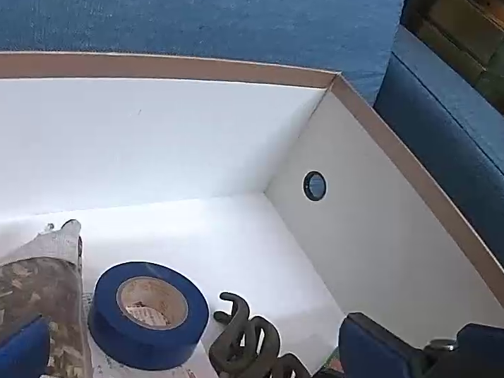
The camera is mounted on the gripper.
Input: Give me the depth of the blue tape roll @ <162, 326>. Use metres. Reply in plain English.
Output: Seen from the camera, the blue tape roll @ <162, 326> lies at a depth of 0.225 m.
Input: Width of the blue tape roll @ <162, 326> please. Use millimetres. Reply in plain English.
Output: The breadth of the blue tape roll @ <162, 326> is about 50 mm.
